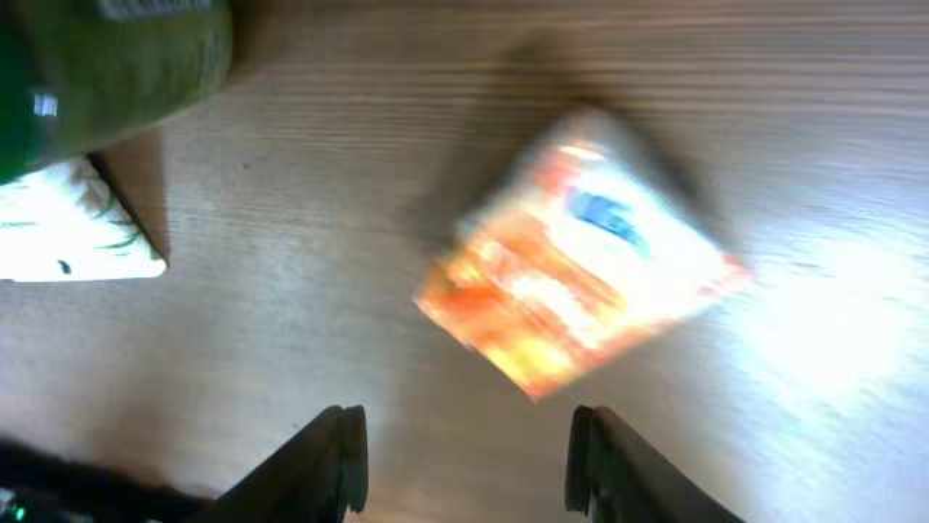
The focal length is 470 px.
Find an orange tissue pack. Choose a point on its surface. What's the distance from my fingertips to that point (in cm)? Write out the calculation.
Where the fingertips would meet: pixel (459, 433), depth ≈ 9.5 cm
Orange tissue pack: pixel (582, 266), depth ≈ 11.5 cm
Ahead = object depth - fingertip depth = 11.5 - 9.5 = 2.0 cm
Right of the fingertips ≈ 3.0 cm
Down from the fingertips ≈ -3.3 cm
Straight-line distance = √(ahead² + right² + down²) = √(2.0² + 3.0² + (-3.3)²) = 4.9 cm
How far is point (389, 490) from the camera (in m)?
0.26
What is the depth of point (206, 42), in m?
0.12
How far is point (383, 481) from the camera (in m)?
0.26
